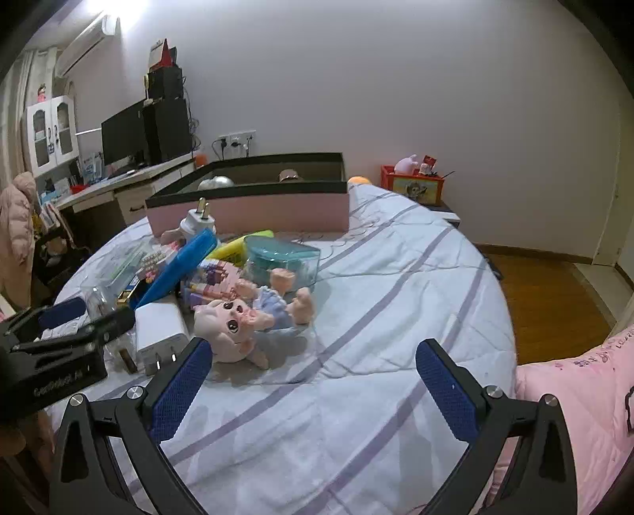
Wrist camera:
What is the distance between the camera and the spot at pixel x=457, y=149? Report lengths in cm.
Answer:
115.6
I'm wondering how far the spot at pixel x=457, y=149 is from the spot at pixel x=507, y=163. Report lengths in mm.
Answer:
425
